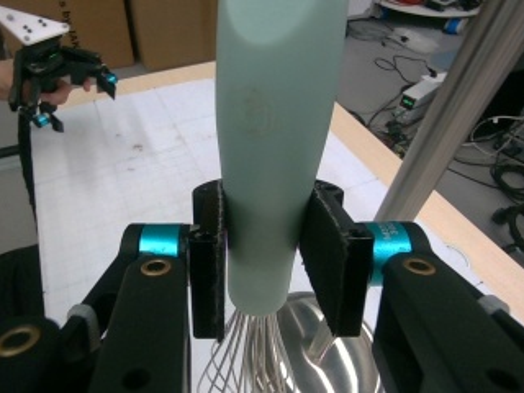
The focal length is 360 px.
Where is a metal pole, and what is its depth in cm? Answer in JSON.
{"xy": [506, 23], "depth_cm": 12.1}
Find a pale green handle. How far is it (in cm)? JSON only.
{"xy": [282, 36], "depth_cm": 6.3}
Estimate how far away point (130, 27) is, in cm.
202.7
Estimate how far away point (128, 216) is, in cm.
50.7
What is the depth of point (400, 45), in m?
2.43
